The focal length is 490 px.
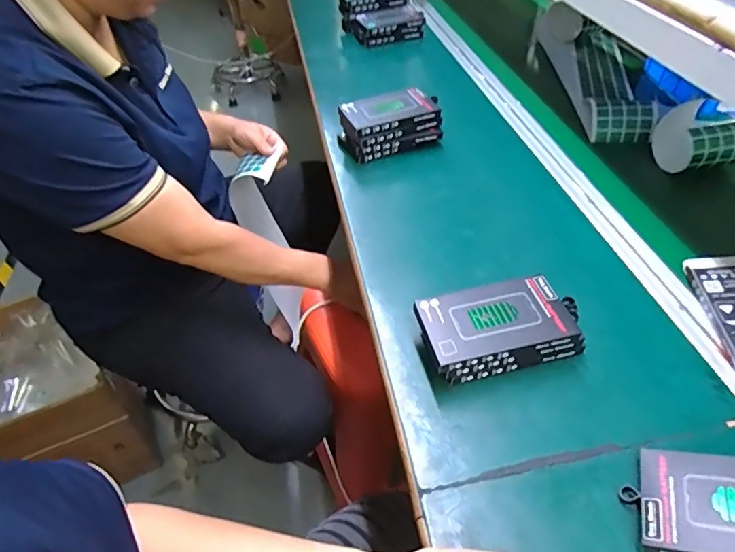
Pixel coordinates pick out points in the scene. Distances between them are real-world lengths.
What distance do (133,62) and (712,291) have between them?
743 mm

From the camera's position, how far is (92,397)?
87.8 cm

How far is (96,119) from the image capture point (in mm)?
576

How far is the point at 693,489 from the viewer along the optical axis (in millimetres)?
353

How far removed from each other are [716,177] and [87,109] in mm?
840

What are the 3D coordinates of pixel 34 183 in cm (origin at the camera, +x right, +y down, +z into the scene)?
(-37.5, -10.5, 55.6)

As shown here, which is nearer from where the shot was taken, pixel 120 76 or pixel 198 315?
pixel 120 76

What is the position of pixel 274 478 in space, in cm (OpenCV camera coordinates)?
(-21.1, 45.9, 112.0)

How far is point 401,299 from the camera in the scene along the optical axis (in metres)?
0.54

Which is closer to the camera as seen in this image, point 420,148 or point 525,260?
point 525,260

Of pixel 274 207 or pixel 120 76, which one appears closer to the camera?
pixel 120 76

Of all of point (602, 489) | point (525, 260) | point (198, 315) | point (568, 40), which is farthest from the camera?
point (568, 40)

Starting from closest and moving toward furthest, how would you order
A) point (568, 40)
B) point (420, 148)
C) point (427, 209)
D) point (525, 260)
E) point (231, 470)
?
point (525, 260) → point (427, 209) → point (420, 148) → point (568, 40) → point (231, 470)

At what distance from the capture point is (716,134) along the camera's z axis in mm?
630

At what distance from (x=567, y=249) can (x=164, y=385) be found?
2.173 ft

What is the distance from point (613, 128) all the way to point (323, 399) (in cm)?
59.5

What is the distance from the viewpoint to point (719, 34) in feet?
1.44

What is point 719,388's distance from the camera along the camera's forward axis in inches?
17.35

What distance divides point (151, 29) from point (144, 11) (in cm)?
5.6

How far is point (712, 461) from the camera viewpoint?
0.37 meters

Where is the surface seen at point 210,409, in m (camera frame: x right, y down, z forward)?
(-0.245, 0.209, 0.773)

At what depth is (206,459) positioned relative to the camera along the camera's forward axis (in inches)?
43.55

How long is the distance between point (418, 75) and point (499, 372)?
0.77m
